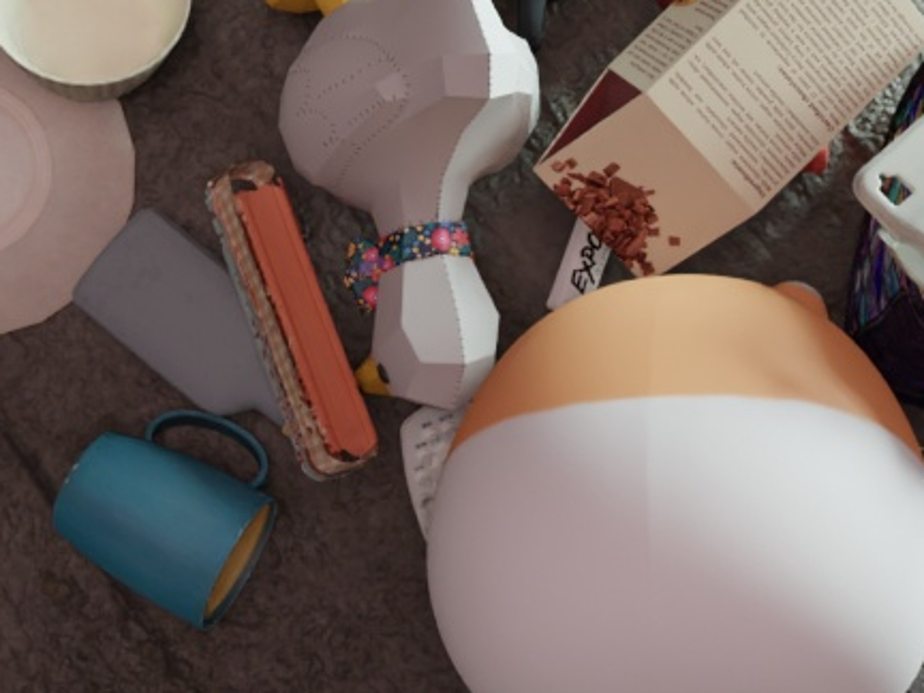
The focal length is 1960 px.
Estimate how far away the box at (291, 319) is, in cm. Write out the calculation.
Opposite edges: (235, 166), (342, 474)
Real size ~ 18.1 cm
Size in the image = sqrt((342 - 235)**2 + (474 - 166)**2) = 326 px
Depth = focal length * real size / size in the image = 1960 * 18.1 / 326 = 108.8 cm
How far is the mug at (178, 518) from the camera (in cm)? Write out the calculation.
Opposite edges: (80, 453), (255, 563)
Real size ~ 11.6 cm
Size in the image = sqrt((255 - 80)**2 + (563 - 453)**2) = 207 px
Depth = focal length * real size / size in the image = 1960 * 11.6 / 207 = 109.8 cm
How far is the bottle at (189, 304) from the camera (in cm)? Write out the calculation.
Opposite edges: (93, 261), (281, 419)
Real size ~ 14.0 cm
Size in the image = sqrt((281 - 93)**2 + (419 - 261)**2) = 246 px
Depth = focal length * real size / size in the image = 1960 * 14.0 / 246 = 111.5 cm
